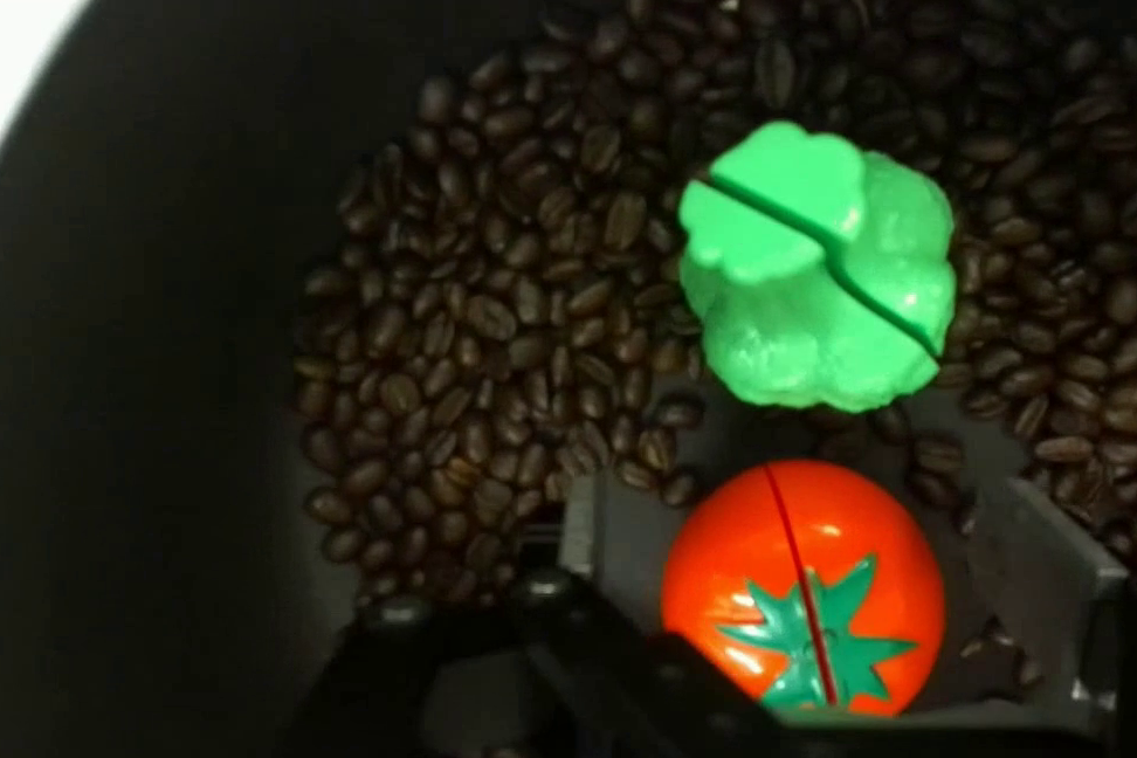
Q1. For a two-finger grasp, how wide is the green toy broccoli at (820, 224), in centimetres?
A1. Best guess: 5.2 centimetres.

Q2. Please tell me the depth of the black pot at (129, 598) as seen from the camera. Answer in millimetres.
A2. Maybe 151 millimetres.

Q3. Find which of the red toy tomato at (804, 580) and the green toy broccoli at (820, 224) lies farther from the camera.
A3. It would be the red toy tomato.

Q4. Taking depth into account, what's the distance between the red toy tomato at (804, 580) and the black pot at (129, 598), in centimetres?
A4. Around 12.3 centimetres.

